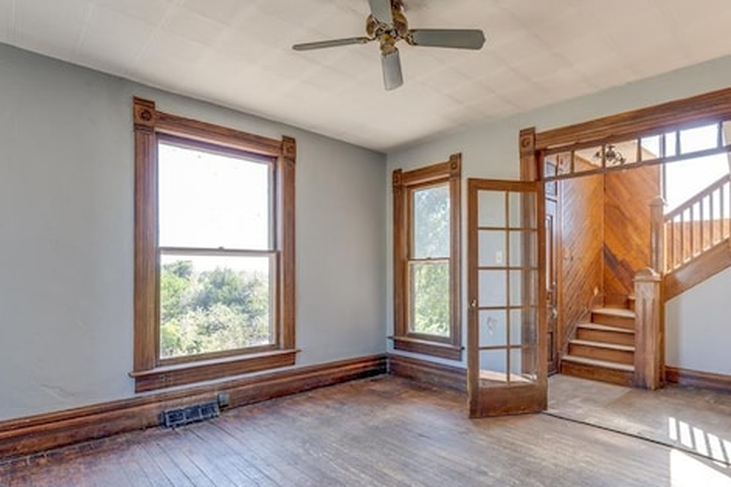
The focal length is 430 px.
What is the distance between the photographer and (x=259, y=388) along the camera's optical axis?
13.6ft

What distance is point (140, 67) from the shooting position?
3.41 meters

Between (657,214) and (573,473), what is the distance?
3821 mm

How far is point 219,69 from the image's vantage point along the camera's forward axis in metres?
3.38

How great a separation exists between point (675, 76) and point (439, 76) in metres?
1.77

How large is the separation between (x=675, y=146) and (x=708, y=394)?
2715mm

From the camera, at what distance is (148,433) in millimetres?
3431

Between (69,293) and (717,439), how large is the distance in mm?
4902

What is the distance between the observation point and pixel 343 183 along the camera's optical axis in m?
5.02

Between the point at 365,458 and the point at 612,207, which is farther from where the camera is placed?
the point at 612,207

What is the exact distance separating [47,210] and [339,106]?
2.36 meters

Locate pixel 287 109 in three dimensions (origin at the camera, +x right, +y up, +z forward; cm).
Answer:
(-69, 124, 413)

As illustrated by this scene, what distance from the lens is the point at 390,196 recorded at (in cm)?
538

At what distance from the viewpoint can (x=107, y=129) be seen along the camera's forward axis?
11.6 feet

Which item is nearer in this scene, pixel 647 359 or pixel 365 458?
pixel 365 458

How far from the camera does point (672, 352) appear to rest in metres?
4.55

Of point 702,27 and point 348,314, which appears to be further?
point 348,314

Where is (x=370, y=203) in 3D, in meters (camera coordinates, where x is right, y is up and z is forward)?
(0.08, 0.47, 5.25)

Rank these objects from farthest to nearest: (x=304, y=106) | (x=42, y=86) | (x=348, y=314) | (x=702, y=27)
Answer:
(x=348, y=314) > (x=304, y=106) > (x=42, y=86) > (x=702, y=27)

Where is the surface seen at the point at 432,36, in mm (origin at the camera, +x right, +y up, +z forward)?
(377, 1122, 2357)

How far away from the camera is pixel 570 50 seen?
2.88 metres

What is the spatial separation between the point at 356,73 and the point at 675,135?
253 cm

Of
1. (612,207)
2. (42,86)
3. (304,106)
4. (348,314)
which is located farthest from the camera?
(612,207)
